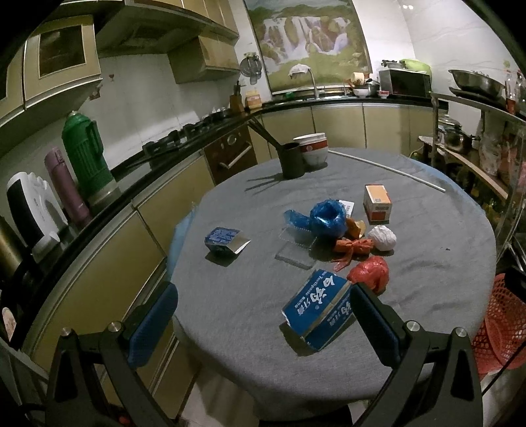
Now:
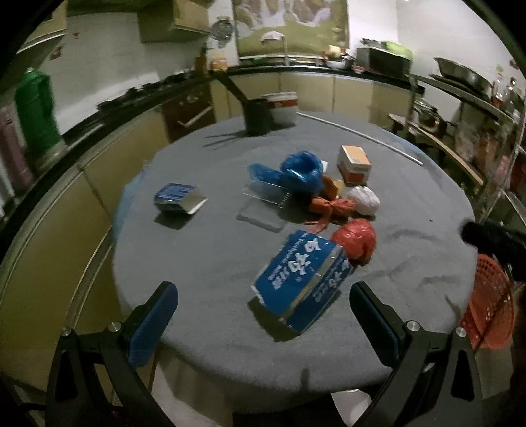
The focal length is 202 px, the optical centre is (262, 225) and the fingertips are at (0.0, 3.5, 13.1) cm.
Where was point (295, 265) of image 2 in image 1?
[315, 296]
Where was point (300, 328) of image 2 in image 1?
[318, 346]
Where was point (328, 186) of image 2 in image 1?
[352, 228]
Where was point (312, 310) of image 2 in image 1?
[327, 332]
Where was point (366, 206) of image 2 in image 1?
[383, 243]
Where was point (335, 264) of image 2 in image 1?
[345, 296]
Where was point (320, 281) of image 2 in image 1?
[333, 309]
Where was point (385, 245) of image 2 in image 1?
[398, 277]
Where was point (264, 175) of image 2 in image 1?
[297, 221]
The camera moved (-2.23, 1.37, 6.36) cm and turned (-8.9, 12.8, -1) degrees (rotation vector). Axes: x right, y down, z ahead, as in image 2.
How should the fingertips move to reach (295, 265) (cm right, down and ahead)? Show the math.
Same point in image 1: (315, 296)
Lens distortion: too large to triangulate
Depth ≈ 19.0 cm
Right of the camera = (x - centre x) · depth / focal length = (295 - 262) · 19.0 / 202 = 3.1 cm
Down from the camera = (y - centre y) · depth / focal length = (265 - 225) · 19.0 / 202 = 3.8 cm
From the fingertips = (right, down, depth) - fingertips = (3.1, 3.8, 19.0) - (0.0, 3.5, 13.1) = (3.1, 0.3, 5.9) cm
Between the fingers? no
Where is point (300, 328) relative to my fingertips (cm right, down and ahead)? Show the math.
Same point in image 1: (318, 346)
Lens distortion: too large to triangulate
Depth ≈ 17.9 cm
Right of the camera ≈ 3.8 cm
Down from the camera ≈ 10.2 cm
From the fingertips = (right, down, depth) - fingertips = (3.8, 10.2, 17.9) - (0.0, 3.5, 13.1) = (3.8, 6.7, 4.8) cm
Between the fingers? no
